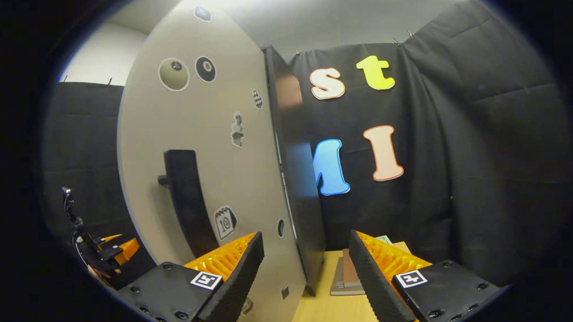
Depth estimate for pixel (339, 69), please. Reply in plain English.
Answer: Pixel (339, 69) sits about 0.845m away.
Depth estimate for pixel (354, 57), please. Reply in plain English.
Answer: Pixel (354, 57) sits about 0.824m away.
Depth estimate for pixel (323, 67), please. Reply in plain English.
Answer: Pixel (323, 67) sits about 0.873m away.
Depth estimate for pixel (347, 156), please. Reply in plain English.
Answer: Pixel (347, 156) sits about 0.805m away.
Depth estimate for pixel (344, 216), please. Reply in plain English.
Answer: Pixel (344, 216) sits about 0.793m away.
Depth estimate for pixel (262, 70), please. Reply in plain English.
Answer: Pixel (262, 70) sits about 0.392m away.
